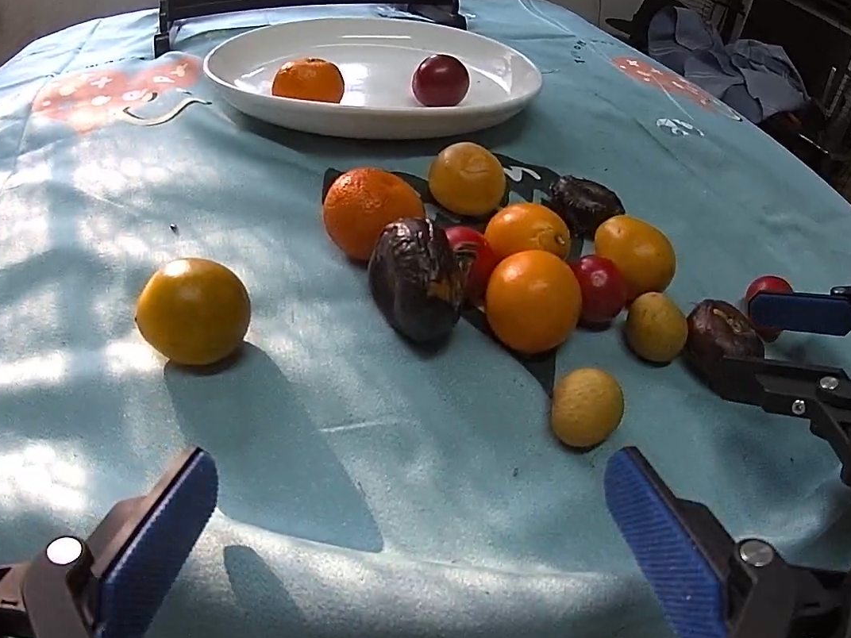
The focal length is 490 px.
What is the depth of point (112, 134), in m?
0.28
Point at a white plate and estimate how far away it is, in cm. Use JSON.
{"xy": [375, 53], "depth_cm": 40.6}
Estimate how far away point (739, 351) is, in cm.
16.7
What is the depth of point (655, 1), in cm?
104.1
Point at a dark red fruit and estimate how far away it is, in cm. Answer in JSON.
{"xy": [605, 293], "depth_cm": 18.7}
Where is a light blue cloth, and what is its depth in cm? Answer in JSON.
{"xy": [410, 629], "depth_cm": 9.9}
